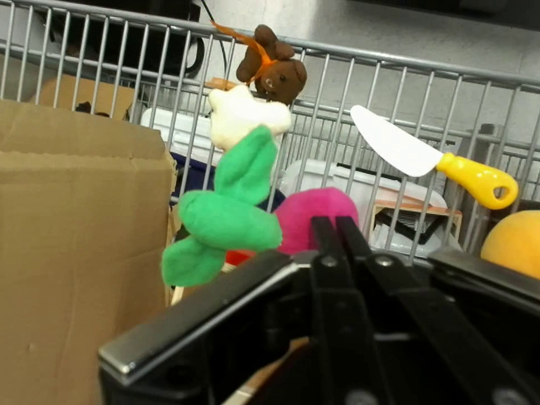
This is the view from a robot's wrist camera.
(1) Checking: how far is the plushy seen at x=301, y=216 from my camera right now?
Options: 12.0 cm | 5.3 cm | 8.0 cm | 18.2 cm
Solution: 18.2 cm
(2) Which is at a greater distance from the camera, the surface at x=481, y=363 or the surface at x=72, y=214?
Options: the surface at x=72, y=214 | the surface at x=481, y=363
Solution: the surface at x=72, y=214
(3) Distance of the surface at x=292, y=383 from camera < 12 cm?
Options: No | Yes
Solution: Yes
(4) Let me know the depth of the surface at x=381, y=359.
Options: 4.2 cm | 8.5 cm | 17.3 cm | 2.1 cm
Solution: 8.5 cm
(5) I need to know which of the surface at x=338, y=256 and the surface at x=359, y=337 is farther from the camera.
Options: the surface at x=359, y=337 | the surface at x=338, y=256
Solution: the surface at x=338, y=256
